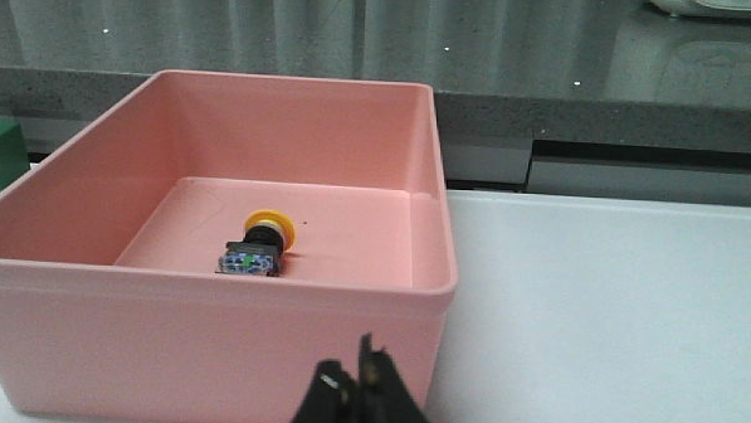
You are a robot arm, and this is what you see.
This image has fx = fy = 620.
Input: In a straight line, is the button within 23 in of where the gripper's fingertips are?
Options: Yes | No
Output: Yes
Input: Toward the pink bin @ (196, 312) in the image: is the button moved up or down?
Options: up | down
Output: down
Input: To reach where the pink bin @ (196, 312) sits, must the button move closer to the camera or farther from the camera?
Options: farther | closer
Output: closer
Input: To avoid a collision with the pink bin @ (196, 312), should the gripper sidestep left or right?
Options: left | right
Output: right
